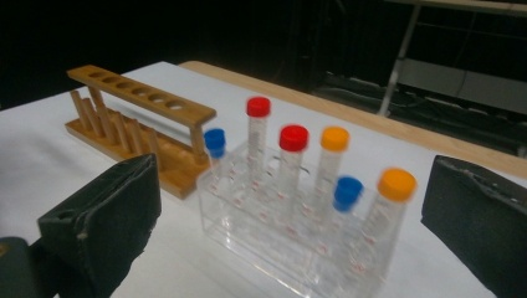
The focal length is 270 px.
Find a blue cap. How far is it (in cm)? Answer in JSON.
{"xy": [348, 189], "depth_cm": 16.0}
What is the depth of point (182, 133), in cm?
41.1
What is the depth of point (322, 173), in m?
0.221
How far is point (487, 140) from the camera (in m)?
1.586
